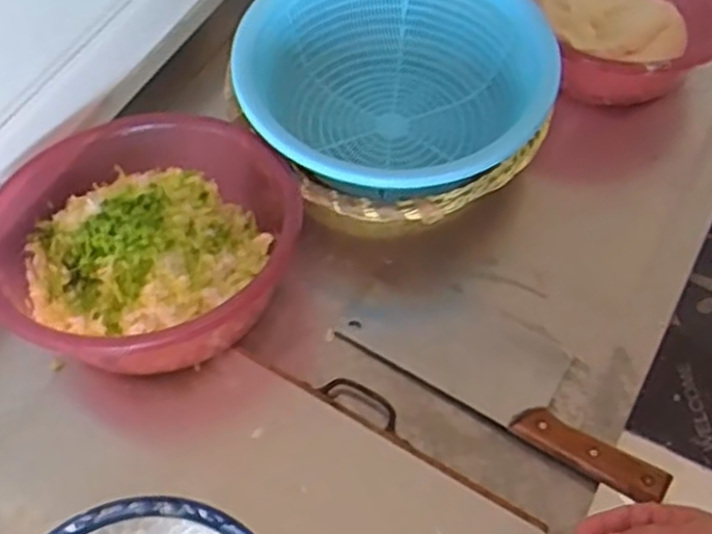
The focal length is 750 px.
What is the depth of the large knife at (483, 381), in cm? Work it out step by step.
Opposite edges: (349, 303), (670, 484)
True size across the line of sight: about 30.7 cm
Size in the image = sqrt((670 - 349)^2 + (484 - 303)^2) = 369 px
Depth = focal length * true size / size in the image = 750 * 30.7 / 369 = 62.4 cm
